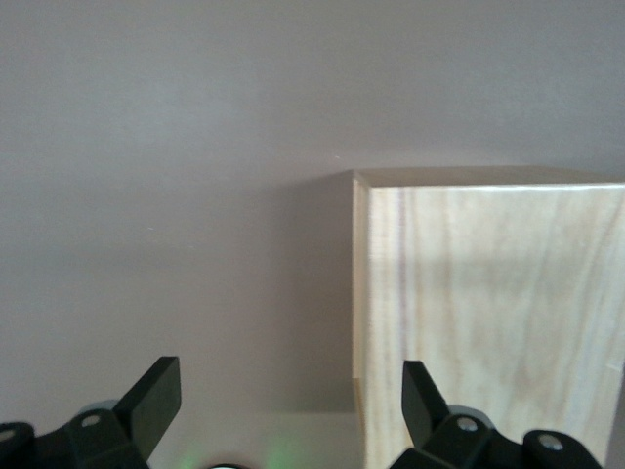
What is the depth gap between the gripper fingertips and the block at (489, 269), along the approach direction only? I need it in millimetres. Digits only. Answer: 192
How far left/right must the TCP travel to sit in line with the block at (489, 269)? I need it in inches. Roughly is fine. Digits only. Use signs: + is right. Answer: 7
